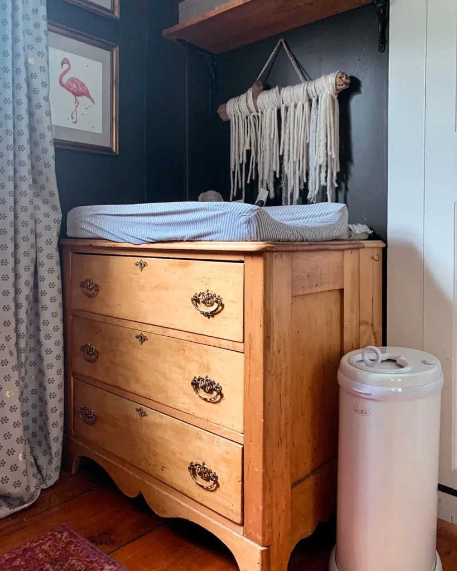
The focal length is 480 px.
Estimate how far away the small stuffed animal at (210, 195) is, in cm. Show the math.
Edges: (197, 199), (223, 199)
Real size ≈ 10.6 cm
Apparent size = 223 − 197 = 26 px
Distance = focal length × real size / apparent size = 480 × 10.6 / 26 = 195.7 cm
